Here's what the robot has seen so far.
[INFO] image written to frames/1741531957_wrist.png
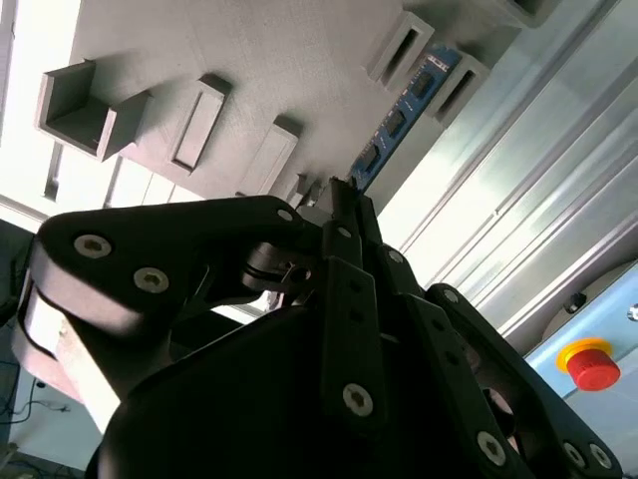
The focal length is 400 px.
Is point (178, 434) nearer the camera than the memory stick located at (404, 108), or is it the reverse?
Point (178, 434)

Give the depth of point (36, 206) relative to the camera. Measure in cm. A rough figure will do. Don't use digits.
Twenty-eight centimetres

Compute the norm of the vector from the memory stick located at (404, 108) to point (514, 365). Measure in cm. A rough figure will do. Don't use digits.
Ten centimetres

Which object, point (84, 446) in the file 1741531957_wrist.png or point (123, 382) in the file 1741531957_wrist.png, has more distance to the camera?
Point (84, 446) in the file 1741531957_wrist.png

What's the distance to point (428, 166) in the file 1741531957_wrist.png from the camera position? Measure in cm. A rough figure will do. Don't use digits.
Twenty-five centimetres

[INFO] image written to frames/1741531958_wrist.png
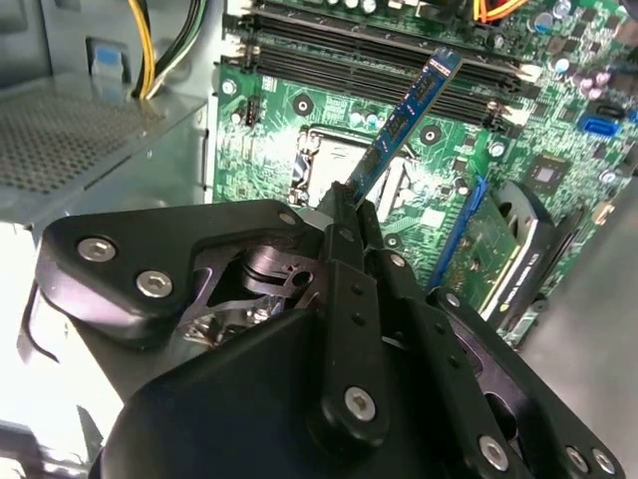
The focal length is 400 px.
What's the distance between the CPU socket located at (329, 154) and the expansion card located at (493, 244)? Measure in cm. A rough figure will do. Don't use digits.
Ten centimetres

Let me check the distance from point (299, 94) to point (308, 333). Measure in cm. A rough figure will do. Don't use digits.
Seventeen centimetres

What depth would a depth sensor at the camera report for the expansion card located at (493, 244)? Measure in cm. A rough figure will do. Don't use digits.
Twenty centimetres

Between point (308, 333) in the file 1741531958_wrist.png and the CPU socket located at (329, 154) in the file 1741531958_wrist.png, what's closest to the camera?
Point (308, 333) in the file 1741531958_wrist.png

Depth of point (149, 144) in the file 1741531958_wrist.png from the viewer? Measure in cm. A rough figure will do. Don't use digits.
Eighteen centimetres

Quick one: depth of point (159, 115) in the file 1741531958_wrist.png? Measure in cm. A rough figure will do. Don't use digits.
Twenty-one centimetres

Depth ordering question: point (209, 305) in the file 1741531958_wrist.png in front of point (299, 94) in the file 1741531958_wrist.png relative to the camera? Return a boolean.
True

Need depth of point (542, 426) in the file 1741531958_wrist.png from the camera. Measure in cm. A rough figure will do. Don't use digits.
Nine centimetres

